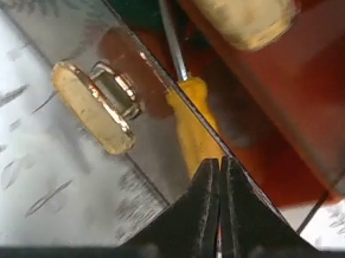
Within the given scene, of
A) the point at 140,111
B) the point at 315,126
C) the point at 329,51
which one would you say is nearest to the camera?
the point at 329,51

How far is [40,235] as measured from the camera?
7.55 inches

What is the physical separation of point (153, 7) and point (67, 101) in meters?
0.065

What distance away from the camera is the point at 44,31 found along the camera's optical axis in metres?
0.191

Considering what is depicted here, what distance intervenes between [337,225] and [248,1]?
178 millimetres

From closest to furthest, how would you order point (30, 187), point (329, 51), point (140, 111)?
point (329, 51)
point (140, 111)
point (30, 187)

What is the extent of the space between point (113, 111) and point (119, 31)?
0.030 metres

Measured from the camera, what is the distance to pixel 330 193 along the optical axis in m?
0.161

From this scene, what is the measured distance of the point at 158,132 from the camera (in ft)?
0.578

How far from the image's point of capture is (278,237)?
8.4 centimetres

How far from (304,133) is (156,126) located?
0.181ft

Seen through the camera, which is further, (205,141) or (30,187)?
(30,187)

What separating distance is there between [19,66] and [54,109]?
0.023 metres

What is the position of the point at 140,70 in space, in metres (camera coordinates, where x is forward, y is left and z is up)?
(0.157, 0.010, 0.020)

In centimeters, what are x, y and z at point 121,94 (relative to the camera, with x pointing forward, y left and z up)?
(16.5, 1.7, 1.2)

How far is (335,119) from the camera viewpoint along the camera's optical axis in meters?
0.137

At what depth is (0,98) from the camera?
7.83 inches

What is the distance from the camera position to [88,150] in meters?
0.208

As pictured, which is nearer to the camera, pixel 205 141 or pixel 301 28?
pixel 301 28

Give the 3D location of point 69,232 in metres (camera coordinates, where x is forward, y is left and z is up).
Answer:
(0.196, 0.041, -0.042)

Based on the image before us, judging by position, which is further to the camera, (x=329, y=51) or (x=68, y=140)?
(x=68, y=140)

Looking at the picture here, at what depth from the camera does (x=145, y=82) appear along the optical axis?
160 mm

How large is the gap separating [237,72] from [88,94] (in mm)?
53
